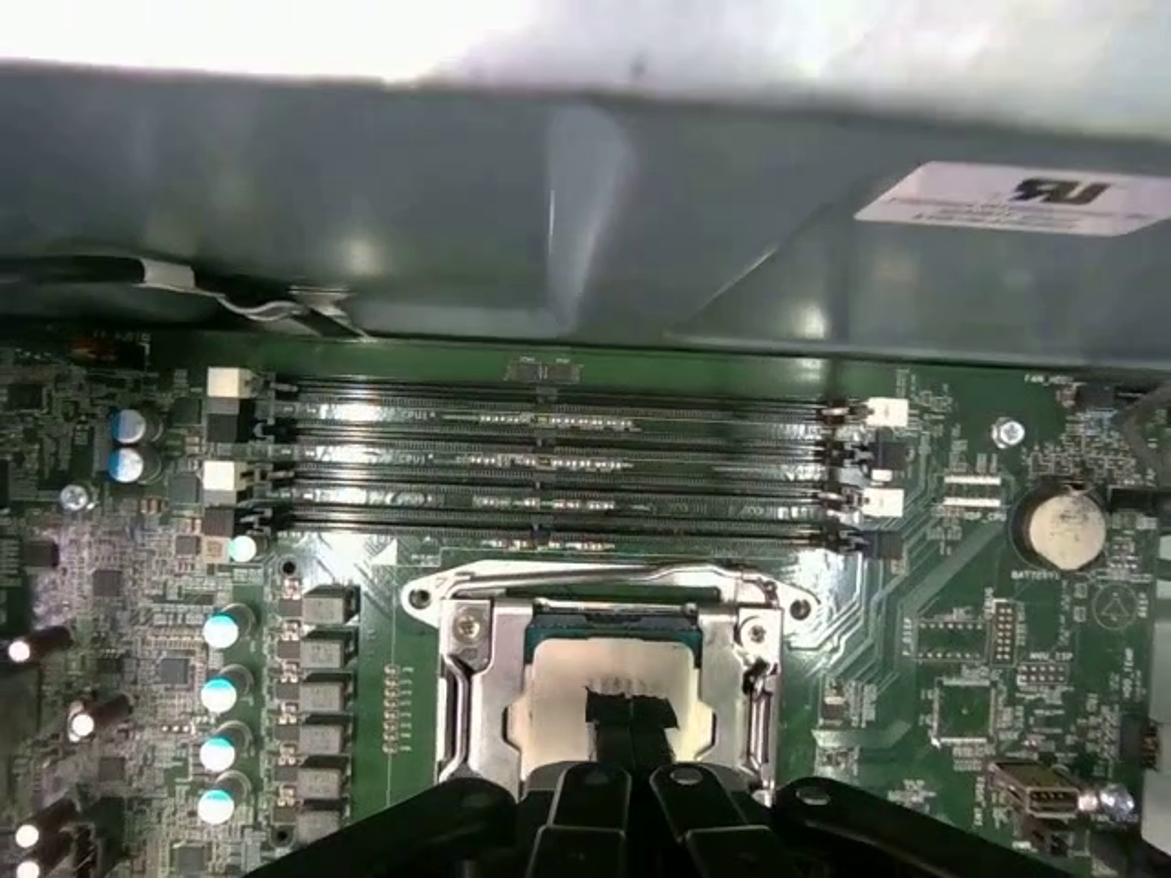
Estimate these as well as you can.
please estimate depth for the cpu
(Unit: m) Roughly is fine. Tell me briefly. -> 0.17 meters or so.
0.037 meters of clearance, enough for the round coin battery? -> Yep.
